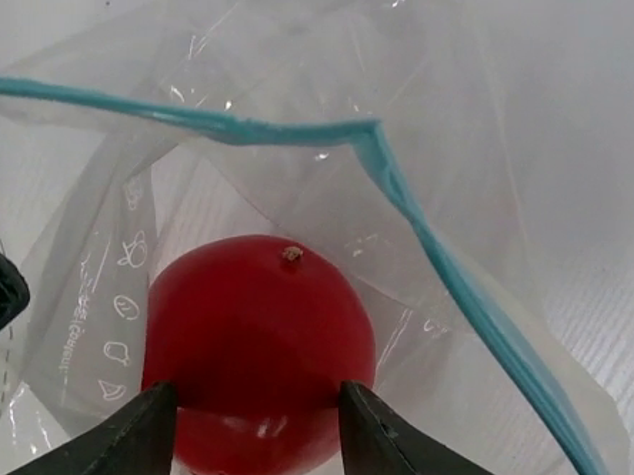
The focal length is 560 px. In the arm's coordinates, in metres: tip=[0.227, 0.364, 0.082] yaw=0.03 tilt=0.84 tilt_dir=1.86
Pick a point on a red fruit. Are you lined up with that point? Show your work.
Red fruit: at (259, 354)
Where the gripper would land if lowered straight down: (255, 391)
Gap right in the image ≈ 0.002 m
Gap up in the image ≈ 0.011 m
Image right, in the arm's axes = (cos(yaw), sin(yaw)) = (cos(0.03), sin(0.03)) = (1.000, 0.030)
Image up, in the arm's axes = (-sin(yaw), cos(yaw)) = (-0.030, 1.000)
Move = gap right * image right + gap up * image up = 0.002 * (1.000, 0.030) + 0.011 * (-0.030, 1.000) = (0.002, 0.011) m
New position = tip + move = (0.227, 0.364) + (0.002, 0.011) = (0.229, 0.375) m
Length of the move = sqrt(0.002^2 + 0.011^2) = 0.011 m
Lined up (within 0.02 m)? 0.011 < 0.02, so yes
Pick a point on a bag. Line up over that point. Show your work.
Bag: at (284, 54)
Where the gripper would land if lowered straight down: (255, 391)
Gap right in the image ≈ -0.008 m (measured in the arm's xy plane; from this camera angle, the point appears right of the landing spot)
Gap up in the image ≈ 0.110 m
Image right, in the arm's axes = (cos(yaw), sin(yaw)) = (cos(0.03), sin(0.03)) = (1.000, 0.030)
Image up, in the arm's axes = (-sin(yaw), cos(yaw)) = (-0.030, 1.000)
Move = gap right * image right + gap up * image up = -0.008 * (1.000, 0.030) + 0.110 * (-0.030, 1.000) = (-0.011, 0.110) m
New position = tip + move = (0.227, 0.364) + (-0.011, 0.110) = (0.216, 0.474) m
Length of the move = sqrt((-0.011)^2 + 0.110^2) = 0.111 m
Lined up before moving (within 0.02 m)? 0.111 >= 0.02, so no
